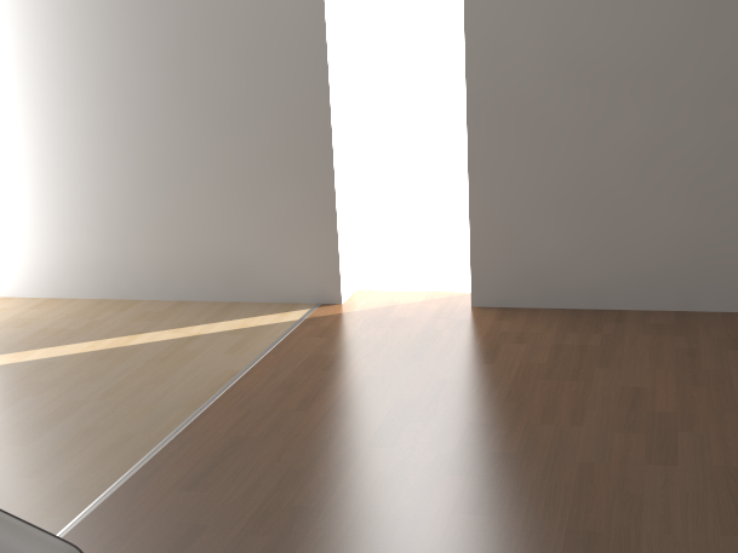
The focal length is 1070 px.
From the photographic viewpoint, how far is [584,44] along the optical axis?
17.0ft

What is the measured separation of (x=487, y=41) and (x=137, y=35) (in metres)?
1.88

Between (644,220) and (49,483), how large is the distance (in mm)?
3111

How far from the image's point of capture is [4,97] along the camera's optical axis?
19.8ft

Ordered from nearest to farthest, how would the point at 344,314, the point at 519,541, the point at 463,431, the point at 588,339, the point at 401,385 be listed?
the point at 519,541, the point at 463,431, the point at 401,385, the point at 588,339, the point at 344,314

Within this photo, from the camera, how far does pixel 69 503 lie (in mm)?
3497

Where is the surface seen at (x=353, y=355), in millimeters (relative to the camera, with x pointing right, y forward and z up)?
(-74, 4931, -362)

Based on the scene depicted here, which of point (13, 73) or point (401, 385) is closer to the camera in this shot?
point (401, 385)

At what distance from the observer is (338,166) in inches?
225

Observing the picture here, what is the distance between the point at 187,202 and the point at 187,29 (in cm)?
93

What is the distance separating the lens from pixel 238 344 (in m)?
5.18

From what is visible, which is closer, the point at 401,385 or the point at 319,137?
the point at 401,385

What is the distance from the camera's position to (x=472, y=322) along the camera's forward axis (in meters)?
5.36

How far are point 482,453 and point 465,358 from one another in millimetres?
1061

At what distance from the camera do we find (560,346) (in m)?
4.91

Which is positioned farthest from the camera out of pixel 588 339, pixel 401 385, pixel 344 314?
pixel 344 314

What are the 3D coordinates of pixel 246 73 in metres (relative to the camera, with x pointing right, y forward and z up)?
(-0.64, 5.64, 1.07)

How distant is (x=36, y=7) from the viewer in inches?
230

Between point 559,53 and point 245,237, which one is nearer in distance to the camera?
point 559,53

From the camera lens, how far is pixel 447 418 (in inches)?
162

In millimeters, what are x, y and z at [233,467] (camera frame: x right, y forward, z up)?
(-477, 3736, -672)

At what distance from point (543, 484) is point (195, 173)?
3.05 m

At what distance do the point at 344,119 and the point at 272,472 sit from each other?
2.64m
